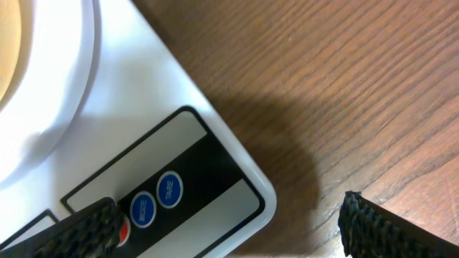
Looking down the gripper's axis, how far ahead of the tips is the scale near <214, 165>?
Approx. 0.9 centimeters.
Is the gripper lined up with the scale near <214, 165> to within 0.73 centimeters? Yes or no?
No.
